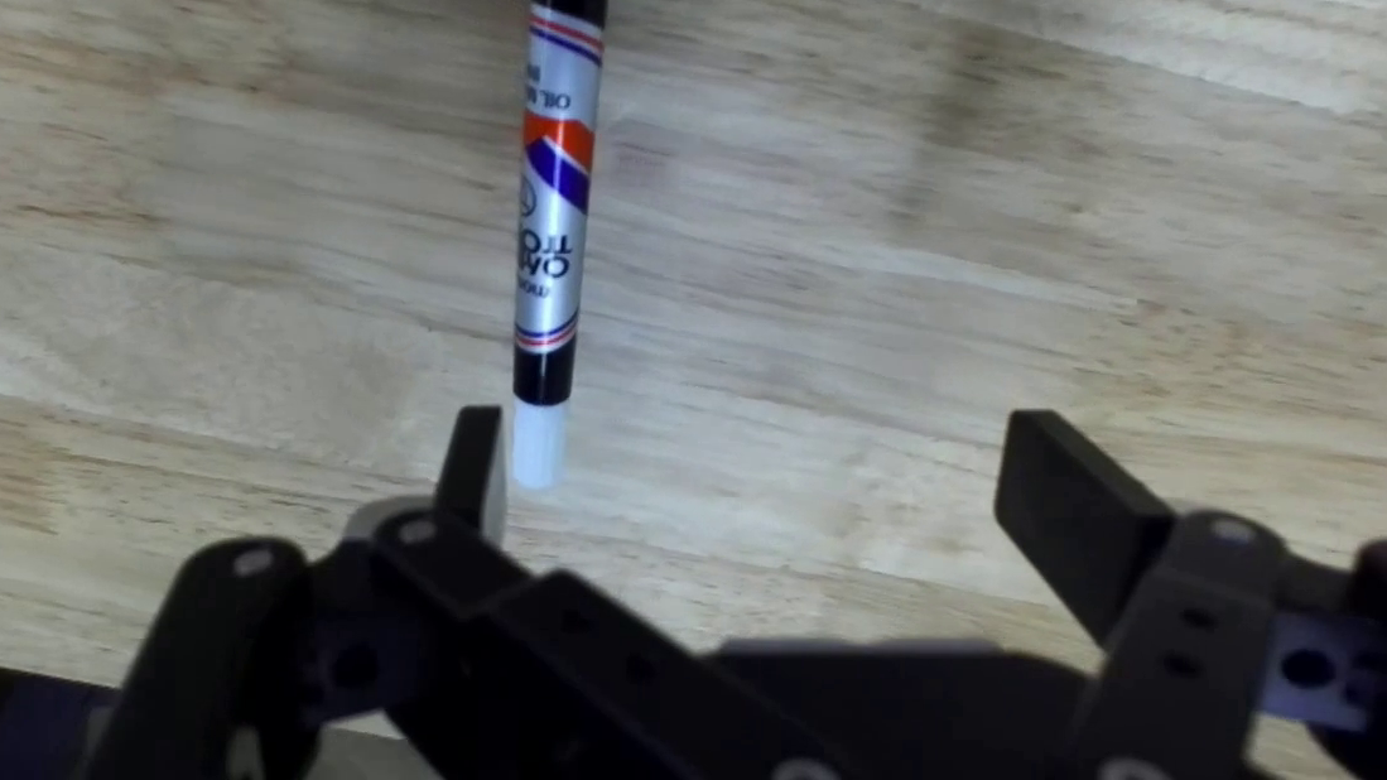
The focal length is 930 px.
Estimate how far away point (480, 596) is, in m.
0.10
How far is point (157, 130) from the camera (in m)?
0.21
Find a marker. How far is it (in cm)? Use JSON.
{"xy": [548, 279], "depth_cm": 21.0}
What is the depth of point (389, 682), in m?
0.12
